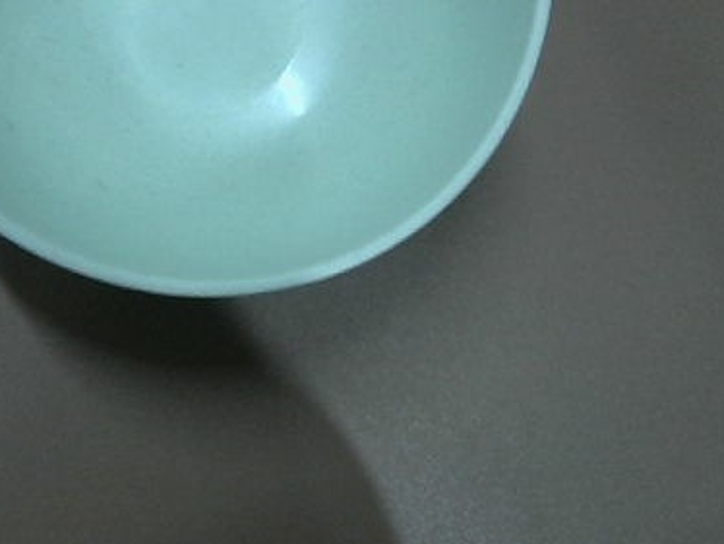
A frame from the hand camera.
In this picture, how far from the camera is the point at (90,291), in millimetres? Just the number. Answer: 216
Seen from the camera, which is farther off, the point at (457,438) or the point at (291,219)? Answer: point at (457,438)
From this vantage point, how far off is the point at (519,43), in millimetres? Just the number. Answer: 182
